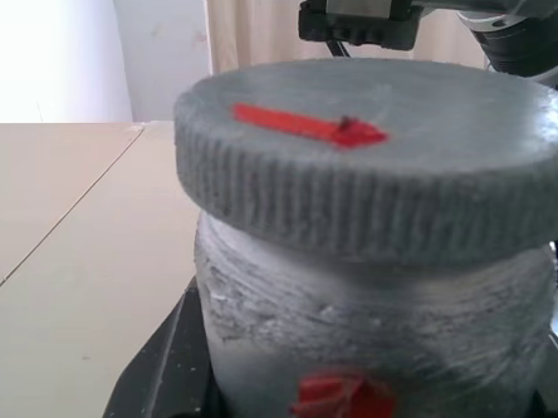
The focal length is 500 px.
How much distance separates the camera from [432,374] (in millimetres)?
54

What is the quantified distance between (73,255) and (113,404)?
364 mm

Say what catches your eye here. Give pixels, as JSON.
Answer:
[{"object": "grey ribbed lid", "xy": [386, 168]}]

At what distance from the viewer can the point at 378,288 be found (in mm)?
53

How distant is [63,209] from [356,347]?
0.465 metres

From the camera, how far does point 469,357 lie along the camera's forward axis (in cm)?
5.5

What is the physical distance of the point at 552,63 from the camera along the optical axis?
9.76 inches

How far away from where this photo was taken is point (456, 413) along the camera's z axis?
0.183 feet

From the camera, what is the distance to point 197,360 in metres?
0.065

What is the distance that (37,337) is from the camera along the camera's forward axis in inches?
12.09

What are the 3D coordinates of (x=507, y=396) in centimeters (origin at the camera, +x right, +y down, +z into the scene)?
(2.8, 2.3, 5.8)

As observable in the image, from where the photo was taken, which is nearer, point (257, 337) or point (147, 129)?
point (257, 337)

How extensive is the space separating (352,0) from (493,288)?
0.279ft

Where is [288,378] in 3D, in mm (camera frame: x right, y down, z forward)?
(1, 20, 56)

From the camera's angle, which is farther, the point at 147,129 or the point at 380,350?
the point at 147,129

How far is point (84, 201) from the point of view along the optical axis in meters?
0.484

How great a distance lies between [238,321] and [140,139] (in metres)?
0.631
